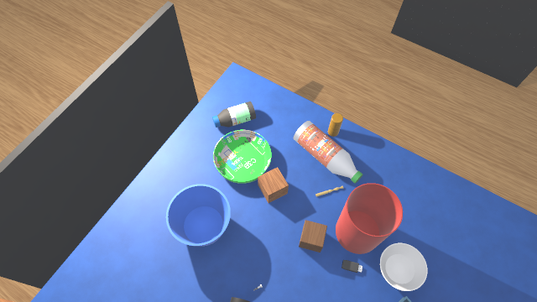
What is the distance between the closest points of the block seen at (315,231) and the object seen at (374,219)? 2.5 cm.
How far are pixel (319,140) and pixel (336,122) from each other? 6.5 cm.
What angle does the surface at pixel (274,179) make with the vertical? 90 deg.
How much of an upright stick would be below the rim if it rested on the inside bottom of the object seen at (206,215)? 8.2 cm.
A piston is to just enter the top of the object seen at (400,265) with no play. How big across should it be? 9.9 cm.
